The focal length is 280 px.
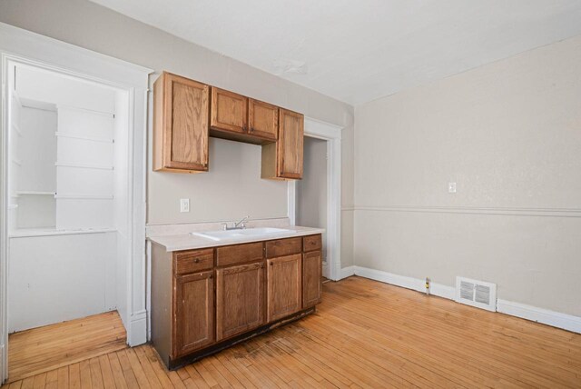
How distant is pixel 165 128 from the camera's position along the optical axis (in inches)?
84.4

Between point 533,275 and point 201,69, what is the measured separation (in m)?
3.76

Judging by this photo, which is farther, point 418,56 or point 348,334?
point 418,56

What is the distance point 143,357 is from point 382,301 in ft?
7.94

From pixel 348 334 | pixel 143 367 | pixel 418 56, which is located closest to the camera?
pixel 143 367

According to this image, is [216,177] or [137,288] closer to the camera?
[137,288]

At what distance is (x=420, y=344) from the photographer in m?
2.25

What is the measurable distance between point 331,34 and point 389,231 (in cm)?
257

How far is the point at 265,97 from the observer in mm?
3141

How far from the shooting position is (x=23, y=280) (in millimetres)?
2459

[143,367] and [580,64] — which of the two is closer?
[143,367]

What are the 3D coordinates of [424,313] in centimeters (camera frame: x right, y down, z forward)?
(138, 122, 287)

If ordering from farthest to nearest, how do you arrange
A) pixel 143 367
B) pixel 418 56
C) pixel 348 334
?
pixel 418 56 → pixel 348 334 → pixel 143 367

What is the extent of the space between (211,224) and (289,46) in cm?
187

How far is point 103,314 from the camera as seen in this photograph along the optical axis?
2.82 metres

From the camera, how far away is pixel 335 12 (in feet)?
7.16

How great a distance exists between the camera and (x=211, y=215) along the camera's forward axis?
2711mm

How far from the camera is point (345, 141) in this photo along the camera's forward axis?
415 centimetres

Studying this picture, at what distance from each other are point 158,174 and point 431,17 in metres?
2.59

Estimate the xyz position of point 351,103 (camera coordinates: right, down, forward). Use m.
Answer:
(0.92, -1.37, 4.18)

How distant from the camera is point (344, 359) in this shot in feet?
6.73

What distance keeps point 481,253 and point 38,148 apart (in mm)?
4812

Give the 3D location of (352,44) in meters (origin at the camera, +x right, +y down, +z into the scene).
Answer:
(0.59, -1.42, 2.63)
